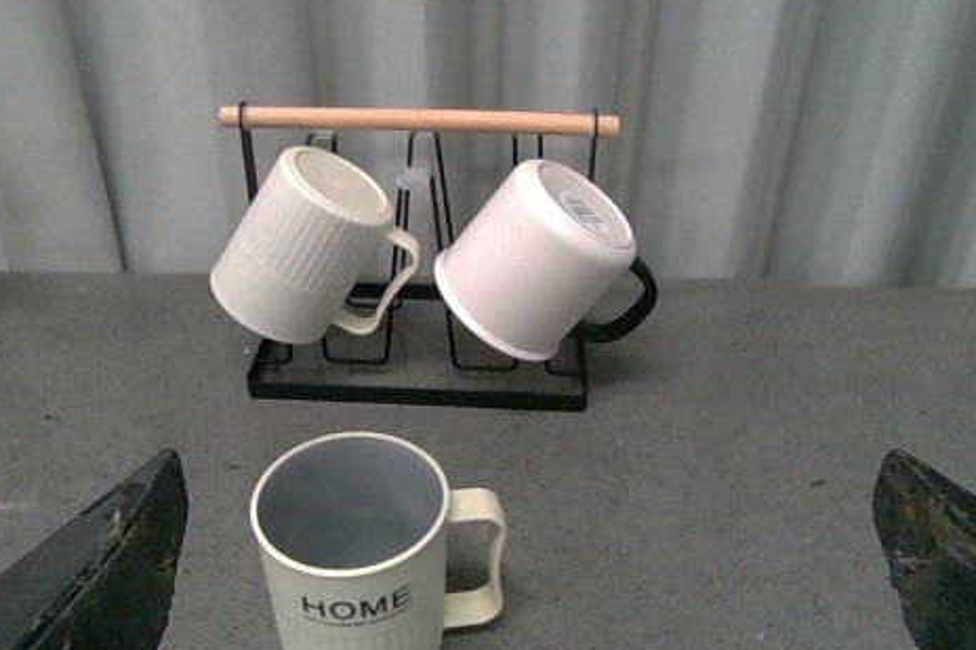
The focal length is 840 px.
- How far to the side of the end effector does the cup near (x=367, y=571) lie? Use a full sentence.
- Compared with the fingertips, the cup near (x=367, y=571) sits off to the side by 0.038 m left.
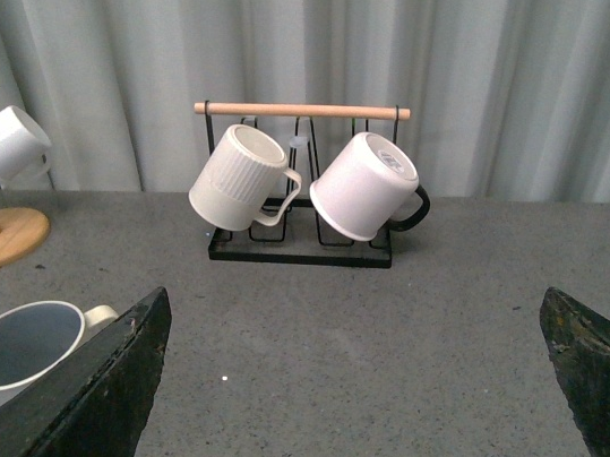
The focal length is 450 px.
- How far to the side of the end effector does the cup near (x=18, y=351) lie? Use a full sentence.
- Compared with the fingertips, the cup near (x=18, y=351) sits off to the side by 0.240 m left.
